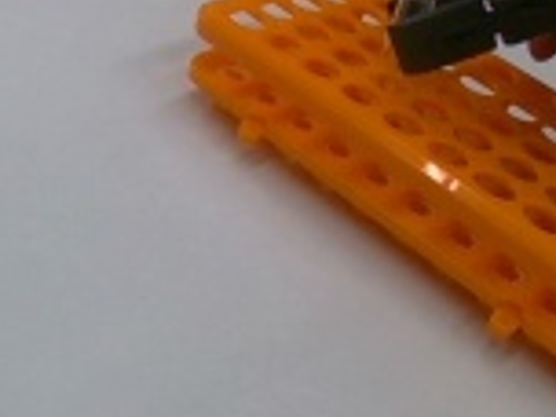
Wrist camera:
Q: From where this photo was taken, how far away is point (437, 290)? Roughly is fine.
A: 34 centimeters
Q: Out of point (181, 107) and point (228, 352), which is closer in?
A: Point (228, 352)
Q: Please tell me the depth of point (177, 118) as seen from the camera. Roughly is fine.
A: 38 centimeters
Q: Less than 10 centimeters from the camera: is that where point (45, 254) is?
A: No
